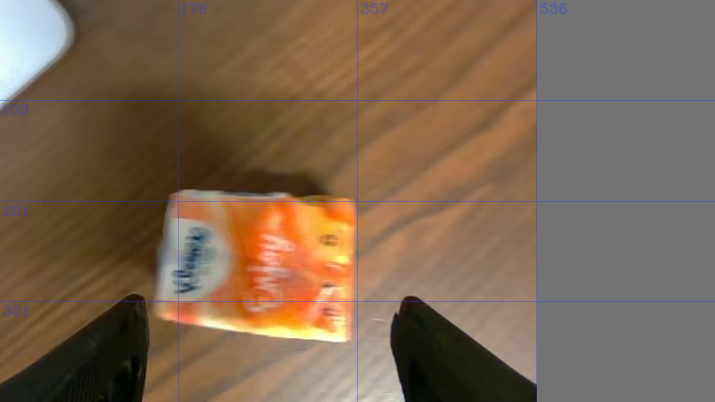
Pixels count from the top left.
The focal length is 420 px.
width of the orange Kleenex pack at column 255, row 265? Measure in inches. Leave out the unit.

2.0

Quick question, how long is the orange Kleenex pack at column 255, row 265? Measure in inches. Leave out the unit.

2.9

